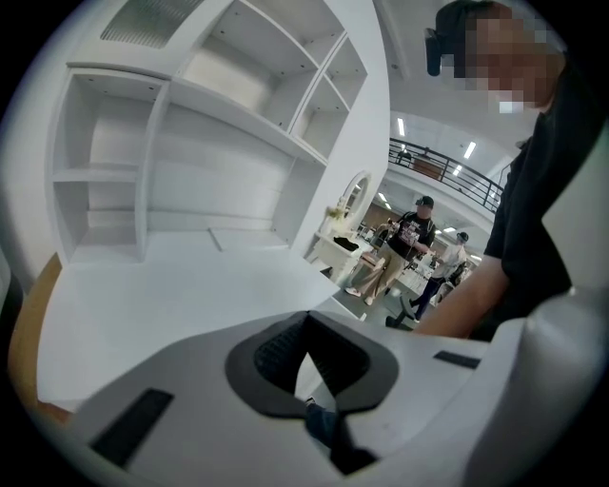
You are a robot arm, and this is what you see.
The 3D distance between the spot at pixel (431, 304) and the spot at pixel (266, 227) comes to 505.5 centimetres.
Judging by eye, the spot at pixel (311, 113) is 66.8 centimetres from the camera.
Compared with the spot at pixel (184, 236), the spot at pixel (431, 304) is farther from the lens by 275.1 centimetres.
From the viewpoint of this photo, the spot at pixel (344, 143) is 101.4 centimetres away.
The estimated depth of the spot at pixel (377, 261) from the camera is 159.1 centimetres.
The spot at pixel (266, 227) has a depth from the camera of 90.6 centimetres.
The range from the camera to the spot at pixel (338, 268) is 133.5 centimetres.
